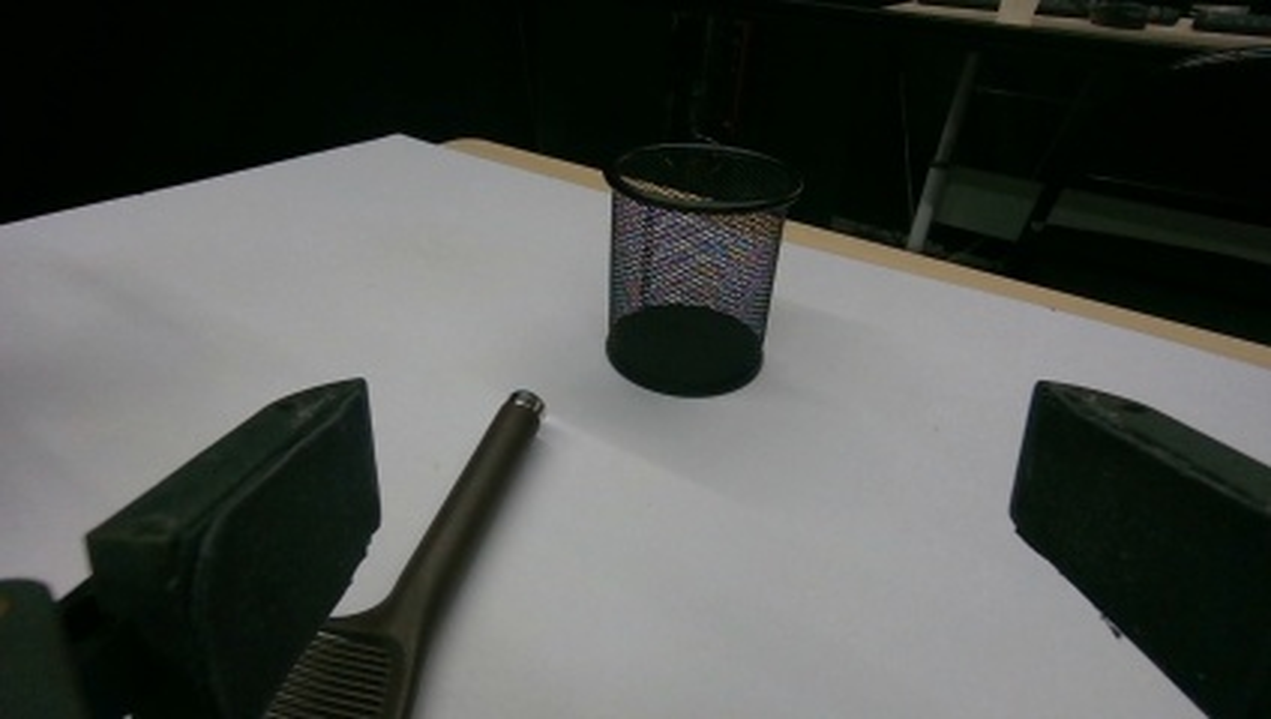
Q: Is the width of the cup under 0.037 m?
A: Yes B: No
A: B
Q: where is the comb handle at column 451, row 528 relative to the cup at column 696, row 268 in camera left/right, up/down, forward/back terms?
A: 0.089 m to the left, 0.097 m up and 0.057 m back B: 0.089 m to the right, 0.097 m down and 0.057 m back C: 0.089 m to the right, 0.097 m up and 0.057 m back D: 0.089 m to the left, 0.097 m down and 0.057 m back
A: D
